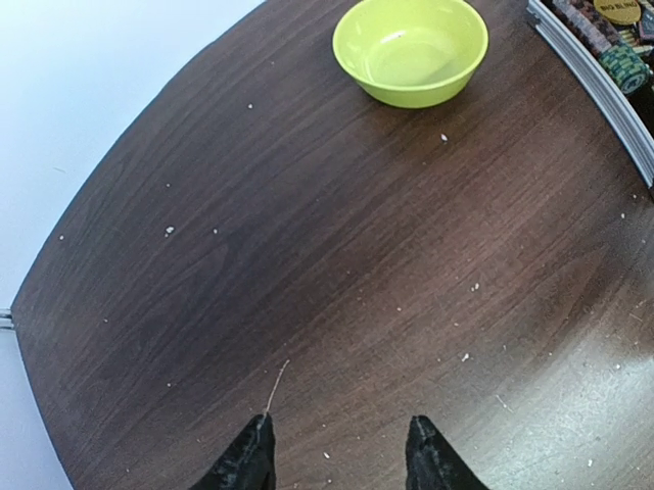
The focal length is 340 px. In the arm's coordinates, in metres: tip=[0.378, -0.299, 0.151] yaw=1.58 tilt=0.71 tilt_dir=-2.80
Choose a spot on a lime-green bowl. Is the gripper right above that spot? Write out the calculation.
Lime-green bowl: at (412, 51)
Spot straight below the gripper: (394, 379)
Gap right in the picture ~ 0.032 m
Gap up in the picture ~ 0.256 m
Picture right, in the arm's axes = (cos(yaw), sin(yaw)) = (cos(1.58), sin(1.58)) = (-0.009, 1.000)
Picture up, in the arm's axes = (-sin(yaw), cos(yaw)) = (-1.000, -0.009)
Move = gap right * picture right + gap up * picture up = 0.032 * (-0.009, 1.000) + 0.256 * (-1.000, -0.009) = (-0.256, 0.030) m
Goal = tip + move = (0.378, -0.299) + (-0.256, 0.030) = (0.122, -0.269) m
Length of the move = sqrt((-0.256)**2 + 0.030**2) = 0.258 m
Lined up (within 0.02 m)? 0.258 >= 0.02, so no
